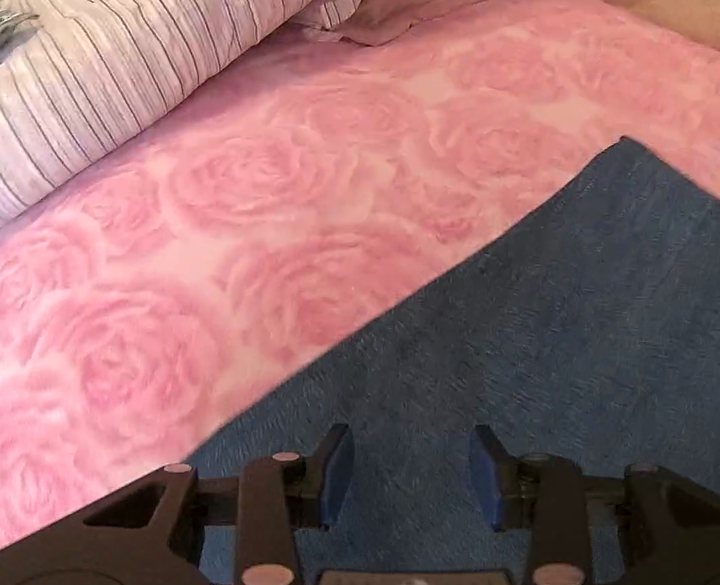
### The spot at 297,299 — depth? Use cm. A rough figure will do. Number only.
29

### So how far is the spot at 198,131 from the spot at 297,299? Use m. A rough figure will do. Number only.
0.21

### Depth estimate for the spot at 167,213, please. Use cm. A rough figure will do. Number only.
35

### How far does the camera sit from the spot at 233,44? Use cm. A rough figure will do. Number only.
38

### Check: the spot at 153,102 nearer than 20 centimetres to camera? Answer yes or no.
no

